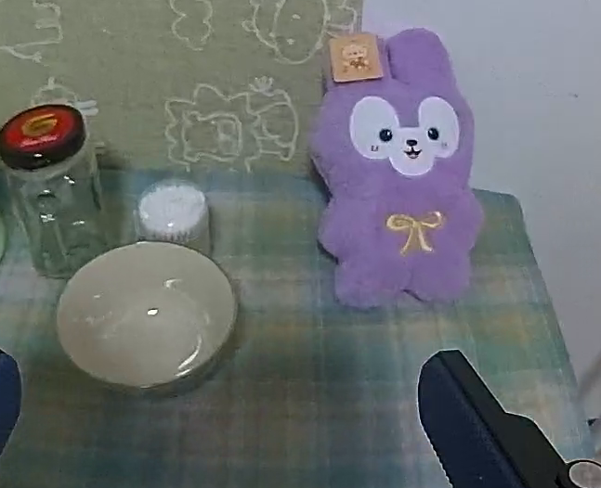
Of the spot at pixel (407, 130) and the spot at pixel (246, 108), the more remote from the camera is the spot at pixel (246, 108).
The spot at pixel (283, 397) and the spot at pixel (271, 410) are 1.4 cm apart.
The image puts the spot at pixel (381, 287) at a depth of 44.6 cm.
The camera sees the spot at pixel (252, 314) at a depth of 45.5 cm.
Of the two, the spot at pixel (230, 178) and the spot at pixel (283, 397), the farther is the spot at pixel (230, 178).
